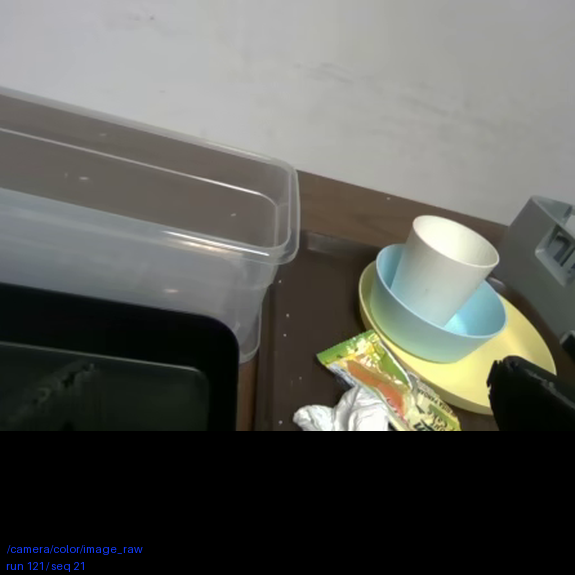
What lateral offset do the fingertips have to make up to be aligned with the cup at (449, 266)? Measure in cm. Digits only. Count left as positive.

-12.0

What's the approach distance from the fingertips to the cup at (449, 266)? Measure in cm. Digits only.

20.8

